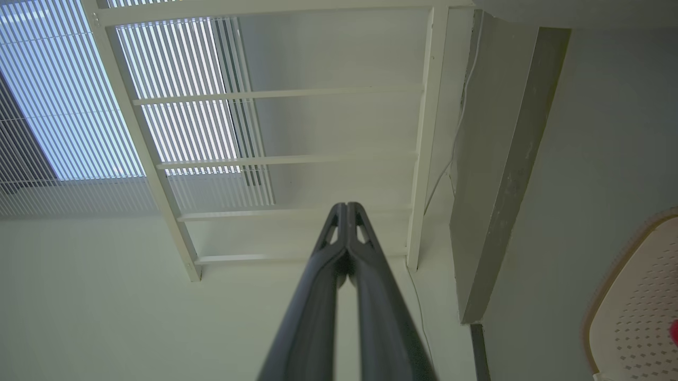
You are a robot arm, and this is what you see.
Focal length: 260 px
Which has the larger depth value, the spot at (290, 177) or the spot at (477, 234)? -> spot at (290, 177)
i need the depth for the spot at (318, 27)
[centimetres] A rough figure will do. Just the number. -> 83
What's the range from the camera to the spot at (276, 162), in centimetres? A rough figure will do. Just the number. -> 79
For this photo, is the spot at (143, 98) or the spot at (440, 328) closer to the camera? -> spot at (143, 98)
The spot at (138, 45) — depth, in centimetres? A rough figure will do. Just the number. -> 70
